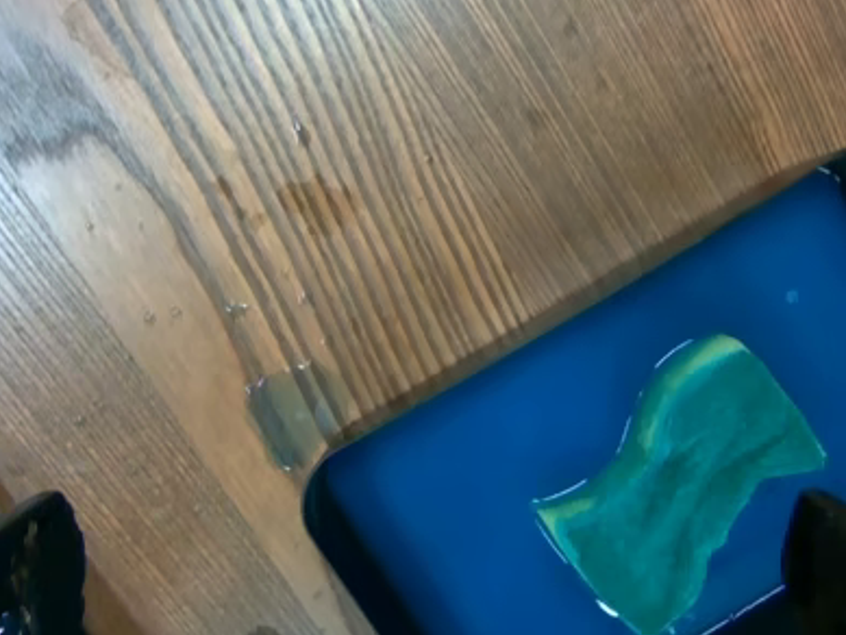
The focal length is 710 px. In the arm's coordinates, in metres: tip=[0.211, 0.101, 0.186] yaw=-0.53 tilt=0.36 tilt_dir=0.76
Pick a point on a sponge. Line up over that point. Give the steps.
Sponge: pixel (720, 438)
Where the gripper would land: (380, 309)
Error right in the picture ≈ 0.135 m
Error up in the picture ≈ -0.048 m
Picture right, in the arm's axes = (cos(yaw), sin(yaw)) = (cos(-0.53), sin(-0.53)) = (0.863, -0.506)
Picture up, in the arm's axes = (-sin(yaw), cos(yaw)) = (0.506, 0.863)
Move = error right × picture right + error up × picture up = 0.135 × (0.863, -0.506) + (-0.048) × (0.506, 0.863) = (0.092, -0.110) m
Goal = tip + move = (0.211, 0.101) + (0.092, -0.110) = (0.303, -0.009) m
Length of the move = √(0.092² + (-0.110)²) = 0.143 m
Lined up already (within 0.02 m)? 0.143 ≥ 0.02, so no
